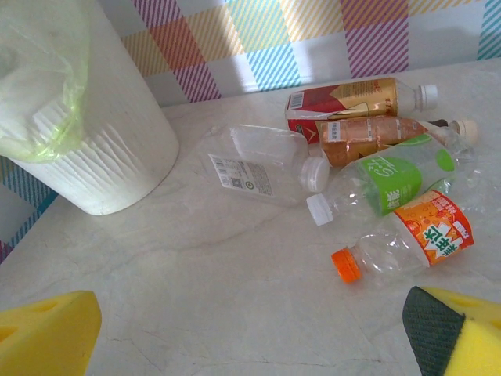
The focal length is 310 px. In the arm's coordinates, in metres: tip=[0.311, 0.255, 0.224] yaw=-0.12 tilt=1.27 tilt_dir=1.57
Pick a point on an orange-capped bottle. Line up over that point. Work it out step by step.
Orange-capped bottle: at (407, 239)
Where the gripper would land: below the image
Gap right in the image ≈ 0.080 m
Gap up in the image ≈ 0.111 m
Image right, in the arm's axes = (cos(yaw), sin(yaw)) = (cos(-0.12), sin(-0.12)) = (0.993, -0.120)
Image up, in the arm's axes = (-sin(yaw), cos(yaw)) = (0.120, 0.993)
Move = gap right × image right + gap up × image up = 0.080 × (0.993, -0.120) + 0.111 × (0.120, 0.993) = (0.093, 0.101) m
New position = tip + move = (0.311, 0.255) + (0.093, 0.101) = (0.404, 0.356) m
Distance to move = √(0.093² + 0.101²) = 0.137 m
Already lined up (within 0.02 m)? 0.137 ≥ 0.02, so no
